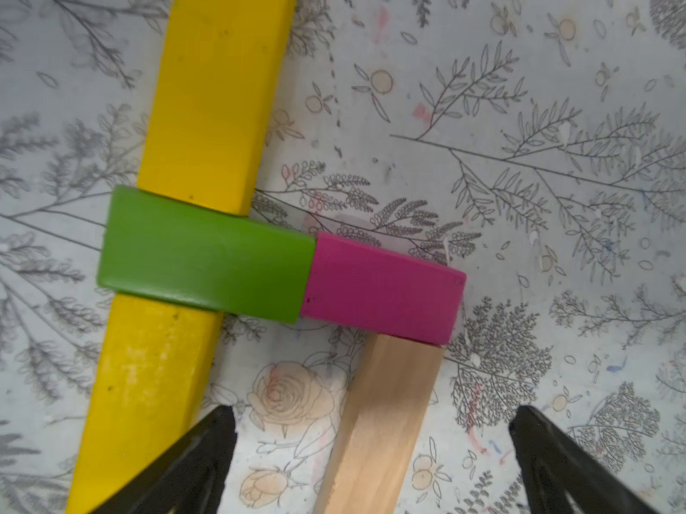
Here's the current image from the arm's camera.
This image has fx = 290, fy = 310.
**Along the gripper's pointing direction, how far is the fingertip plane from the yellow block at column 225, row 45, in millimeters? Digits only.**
40

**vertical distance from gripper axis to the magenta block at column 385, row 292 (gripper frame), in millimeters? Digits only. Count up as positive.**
28

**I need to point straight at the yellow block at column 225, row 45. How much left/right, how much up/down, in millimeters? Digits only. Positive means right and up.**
[-45, 102]

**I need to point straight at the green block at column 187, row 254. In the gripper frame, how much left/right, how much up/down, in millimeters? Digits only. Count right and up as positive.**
[-60, 48]

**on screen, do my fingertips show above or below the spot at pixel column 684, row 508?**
above

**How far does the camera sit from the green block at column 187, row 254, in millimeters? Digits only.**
91

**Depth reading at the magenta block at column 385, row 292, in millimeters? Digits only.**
109

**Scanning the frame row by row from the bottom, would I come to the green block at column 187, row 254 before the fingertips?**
no

